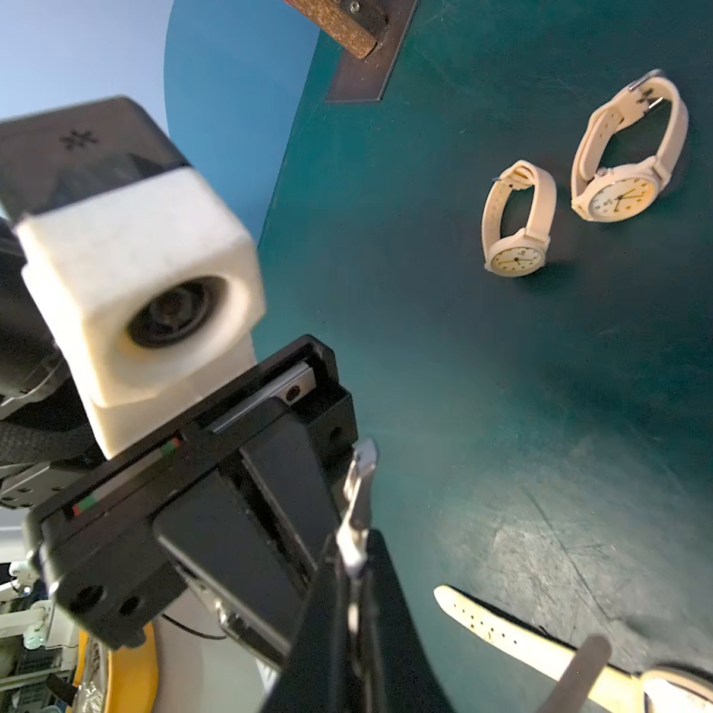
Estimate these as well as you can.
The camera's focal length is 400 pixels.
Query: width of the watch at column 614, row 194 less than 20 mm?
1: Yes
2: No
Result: 2
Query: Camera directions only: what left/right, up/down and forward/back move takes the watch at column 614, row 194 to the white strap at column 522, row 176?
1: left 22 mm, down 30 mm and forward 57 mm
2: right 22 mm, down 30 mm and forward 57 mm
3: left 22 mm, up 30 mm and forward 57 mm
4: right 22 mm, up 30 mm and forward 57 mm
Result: 3
